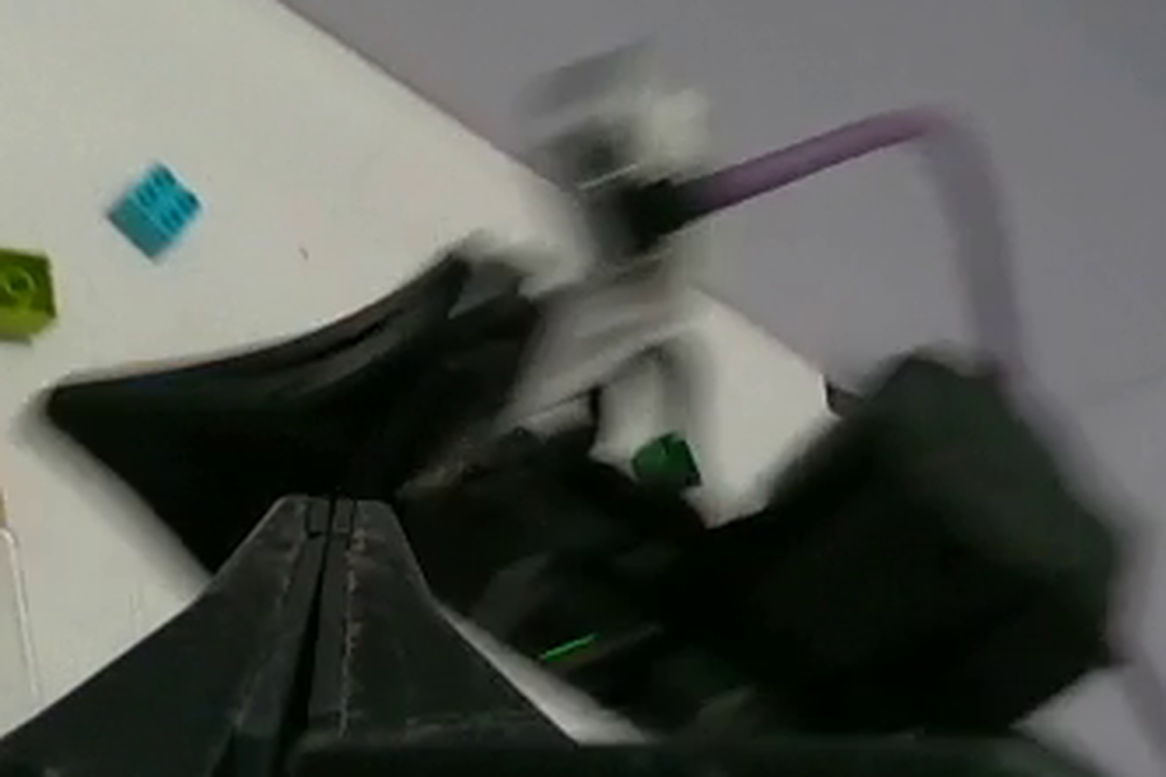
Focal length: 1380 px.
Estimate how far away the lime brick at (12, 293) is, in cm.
59.1
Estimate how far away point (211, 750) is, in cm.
7.9
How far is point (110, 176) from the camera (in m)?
0.67
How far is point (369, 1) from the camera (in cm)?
80.6
